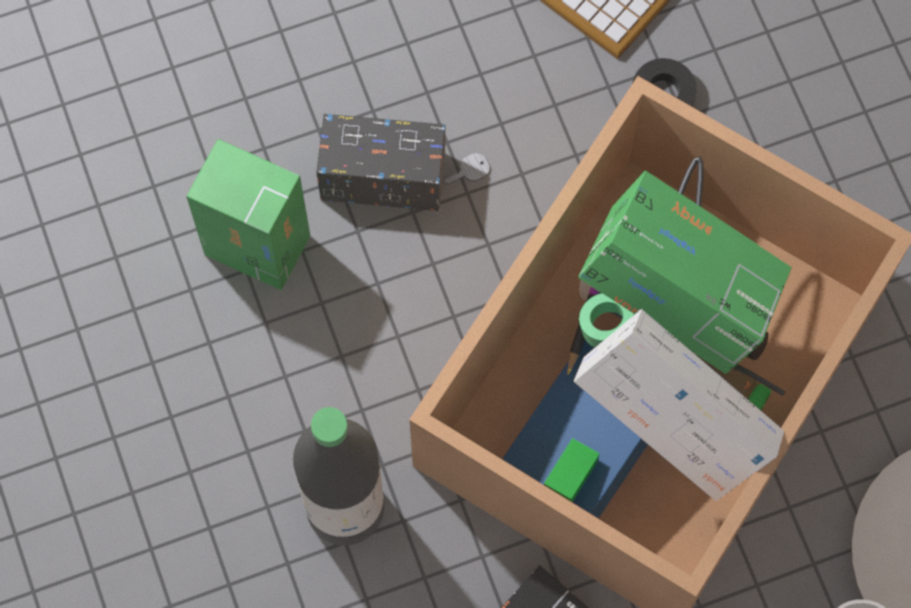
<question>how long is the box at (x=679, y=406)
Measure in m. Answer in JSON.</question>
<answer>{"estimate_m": 0.18}</answer>
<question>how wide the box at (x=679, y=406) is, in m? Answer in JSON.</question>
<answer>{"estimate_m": 0.09}</answer>
